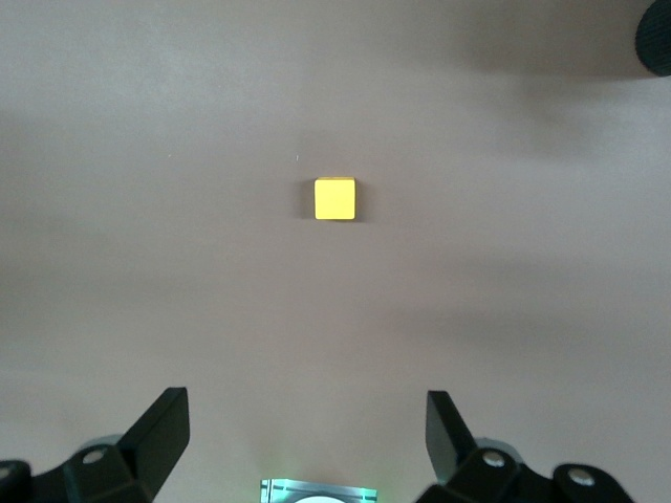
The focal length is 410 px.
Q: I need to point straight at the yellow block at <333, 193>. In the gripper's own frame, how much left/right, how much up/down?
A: 0.9 cm right, then 9.3 cm up
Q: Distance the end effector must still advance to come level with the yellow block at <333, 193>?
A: 33.7 cm
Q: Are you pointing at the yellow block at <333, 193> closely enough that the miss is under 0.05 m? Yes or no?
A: no
